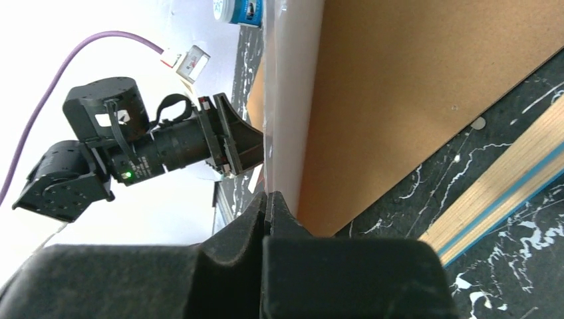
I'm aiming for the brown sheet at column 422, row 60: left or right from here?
right
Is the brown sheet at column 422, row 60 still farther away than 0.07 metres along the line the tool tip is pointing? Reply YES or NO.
YES
